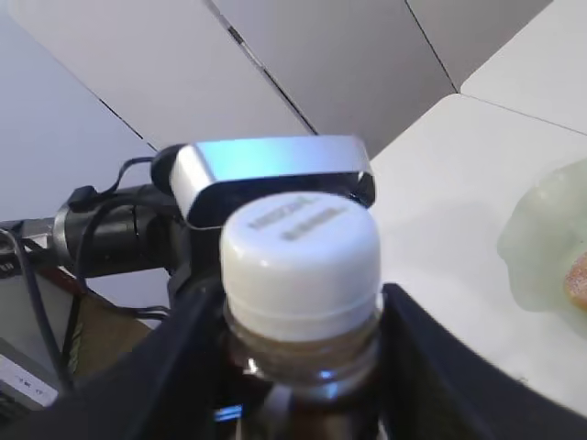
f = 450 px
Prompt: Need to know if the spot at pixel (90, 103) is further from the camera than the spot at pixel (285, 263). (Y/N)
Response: Y.

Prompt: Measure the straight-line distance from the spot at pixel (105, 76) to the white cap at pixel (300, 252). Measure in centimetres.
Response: Around 129.2 centimetres, point to point.

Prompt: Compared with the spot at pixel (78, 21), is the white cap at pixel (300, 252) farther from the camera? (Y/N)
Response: N.

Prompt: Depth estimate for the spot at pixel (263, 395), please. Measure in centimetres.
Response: 9.5 centimetres, roughly.

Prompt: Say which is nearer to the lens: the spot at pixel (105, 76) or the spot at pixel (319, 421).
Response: It's the spot at pixel (319, 421).

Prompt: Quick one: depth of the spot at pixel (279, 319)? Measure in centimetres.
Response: Close to 9.0 centimetres.

